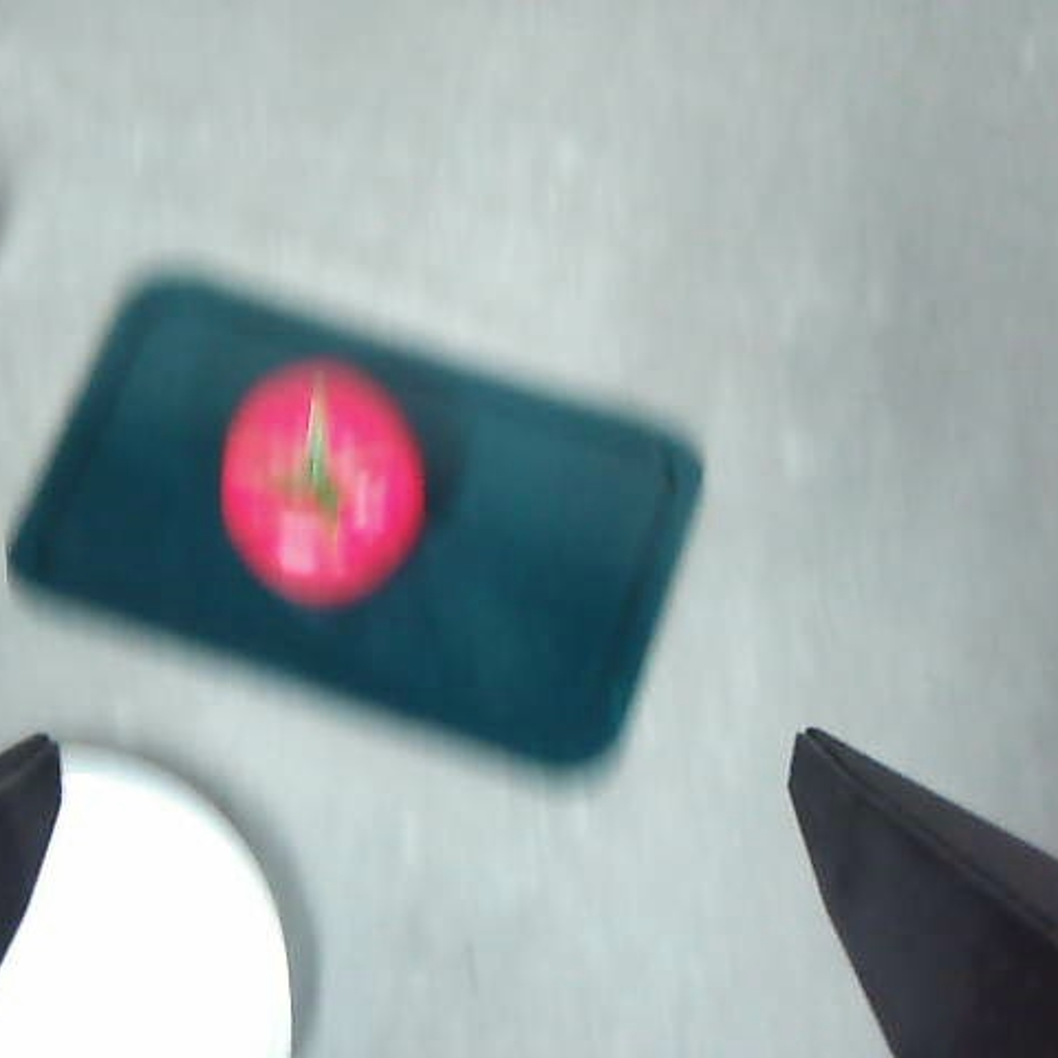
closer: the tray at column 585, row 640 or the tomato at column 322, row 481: tomato
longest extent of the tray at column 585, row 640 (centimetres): 26.3
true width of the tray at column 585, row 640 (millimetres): 150
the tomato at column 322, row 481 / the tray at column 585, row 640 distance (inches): 5.3
